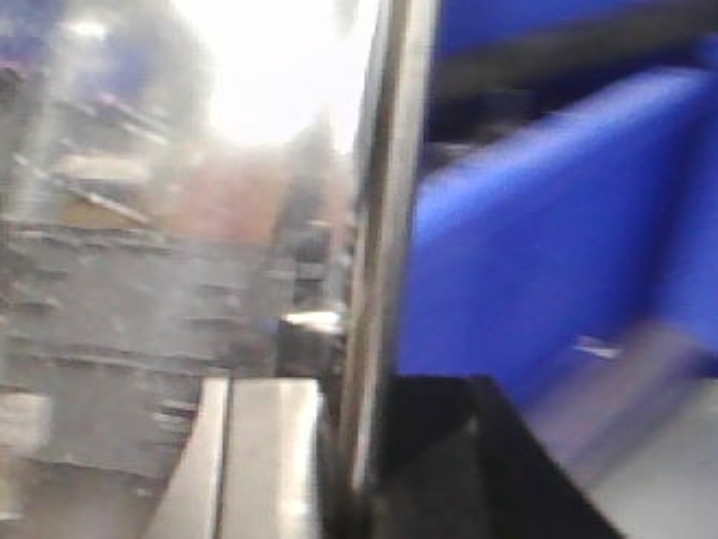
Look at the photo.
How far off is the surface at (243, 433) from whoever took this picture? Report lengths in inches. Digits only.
4.1
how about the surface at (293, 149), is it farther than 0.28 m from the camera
No
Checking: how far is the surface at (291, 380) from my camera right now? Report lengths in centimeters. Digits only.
11.0
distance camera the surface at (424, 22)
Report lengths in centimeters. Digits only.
12.0
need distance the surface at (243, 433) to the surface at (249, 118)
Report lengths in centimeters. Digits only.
4.3
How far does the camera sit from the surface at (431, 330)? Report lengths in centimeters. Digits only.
43.6
